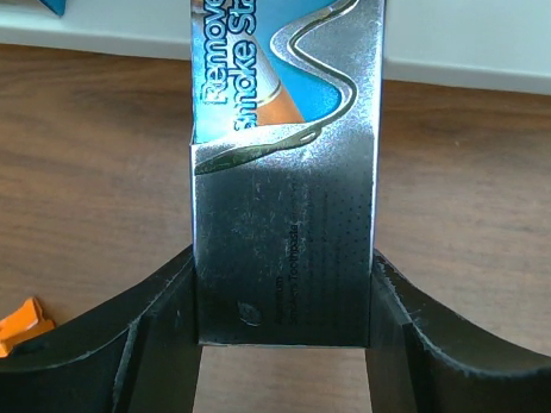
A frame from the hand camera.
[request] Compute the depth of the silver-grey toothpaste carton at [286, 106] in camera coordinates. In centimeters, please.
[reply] 11.2 cm
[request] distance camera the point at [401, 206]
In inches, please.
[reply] 8.2 in
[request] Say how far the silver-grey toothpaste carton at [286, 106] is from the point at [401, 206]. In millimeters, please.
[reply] 114 mm
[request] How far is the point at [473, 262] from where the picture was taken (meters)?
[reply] 0.204 m
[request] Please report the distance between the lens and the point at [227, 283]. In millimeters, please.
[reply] 121 mm
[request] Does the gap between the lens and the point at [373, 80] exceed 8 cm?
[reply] yes
